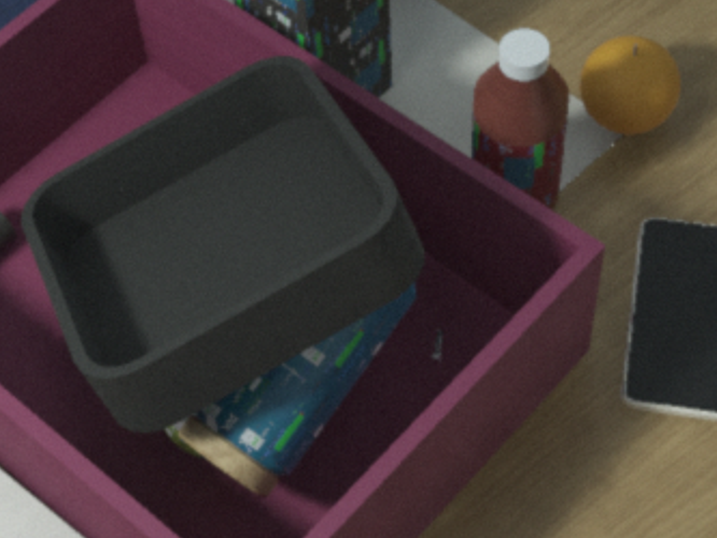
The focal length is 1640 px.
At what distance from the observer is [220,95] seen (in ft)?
3.260

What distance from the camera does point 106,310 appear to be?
957mm

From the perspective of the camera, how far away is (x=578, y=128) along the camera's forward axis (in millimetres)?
1144

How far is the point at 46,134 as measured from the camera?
1.141m

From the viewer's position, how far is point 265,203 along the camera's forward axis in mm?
973

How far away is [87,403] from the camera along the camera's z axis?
103.5 centimetres

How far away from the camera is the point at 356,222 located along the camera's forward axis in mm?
934

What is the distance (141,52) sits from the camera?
1.176m
